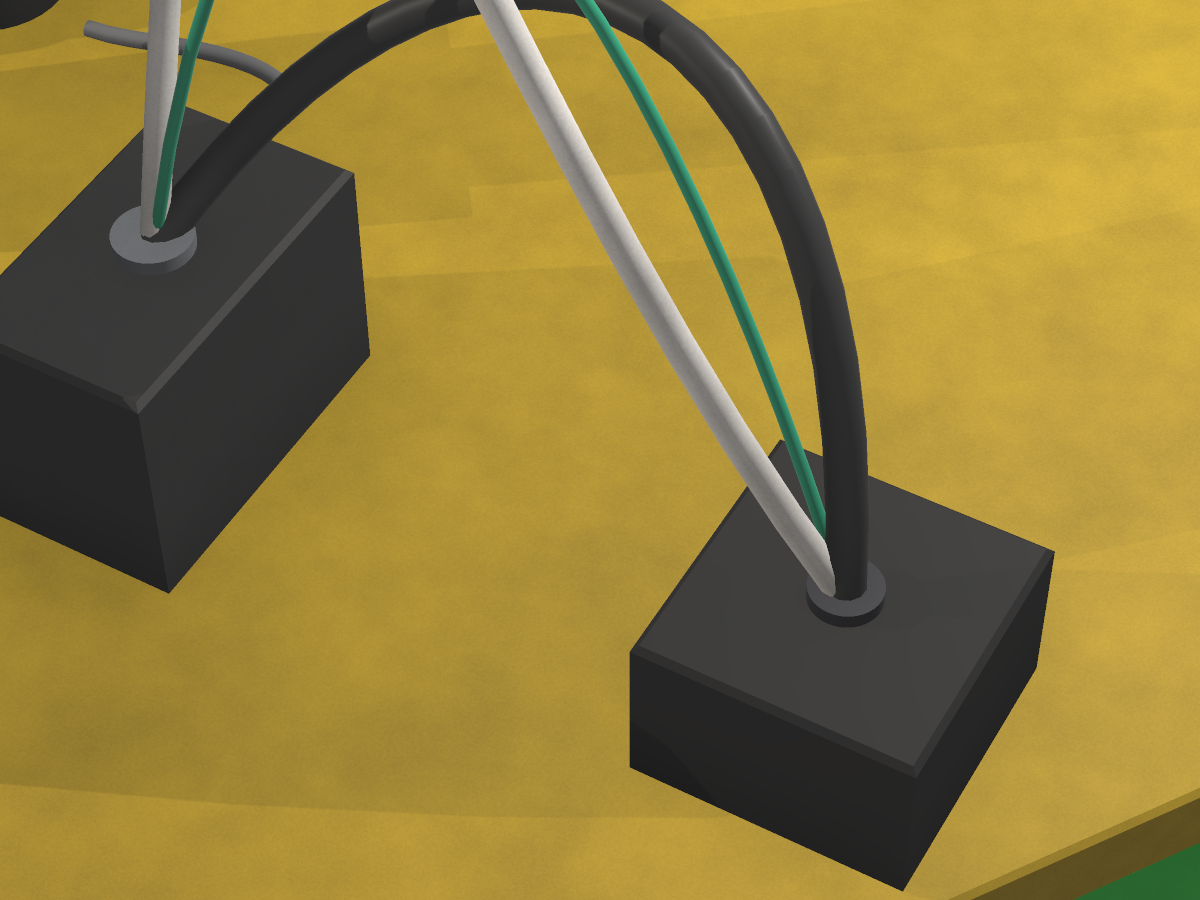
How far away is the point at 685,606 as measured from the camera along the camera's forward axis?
0.906 metres

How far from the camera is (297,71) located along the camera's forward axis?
0.936 m

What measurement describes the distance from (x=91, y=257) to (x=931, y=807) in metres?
0.304

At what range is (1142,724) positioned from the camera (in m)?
0.951

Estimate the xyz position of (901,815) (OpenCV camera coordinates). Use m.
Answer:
(0.084, 0.102, 0.884)

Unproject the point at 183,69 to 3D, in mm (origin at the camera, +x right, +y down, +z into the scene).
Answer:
(-121, -110, 914)

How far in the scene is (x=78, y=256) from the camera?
0.964 metres

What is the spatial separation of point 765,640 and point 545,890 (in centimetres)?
9.8

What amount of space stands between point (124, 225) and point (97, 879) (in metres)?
0.199

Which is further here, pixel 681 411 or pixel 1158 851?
pixel 681 411

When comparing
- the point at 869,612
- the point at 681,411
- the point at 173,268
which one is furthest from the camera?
the point at 681,411

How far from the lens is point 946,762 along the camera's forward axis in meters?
0.896

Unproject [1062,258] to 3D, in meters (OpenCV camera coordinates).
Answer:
(0.159, -0.066, 1.084)

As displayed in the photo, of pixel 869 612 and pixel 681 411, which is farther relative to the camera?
pixel 681 411

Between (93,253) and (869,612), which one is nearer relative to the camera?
(869,612)

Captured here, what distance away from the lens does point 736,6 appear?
1.173 metres

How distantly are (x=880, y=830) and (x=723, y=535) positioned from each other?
0.322 ft

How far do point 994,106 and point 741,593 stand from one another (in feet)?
0.976

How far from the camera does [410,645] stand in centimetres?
97.3

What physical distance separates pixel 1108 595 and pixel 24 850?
340mm

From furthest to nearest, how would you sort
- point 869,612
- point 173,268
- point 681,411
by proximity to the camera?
point 681,411
point 173,268
point 869,612

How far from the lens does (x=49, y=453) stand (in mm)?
964

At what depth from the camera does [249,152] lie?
95.2 centimetres
